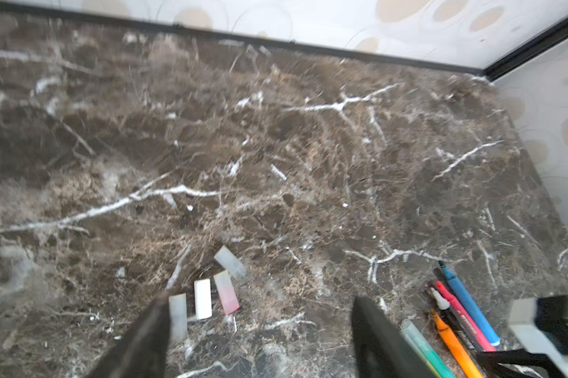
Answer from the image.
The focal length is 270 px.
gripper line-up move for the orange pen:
Right 26.3 cm; down 28.2 cm
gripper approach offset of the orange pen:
12.7 cm
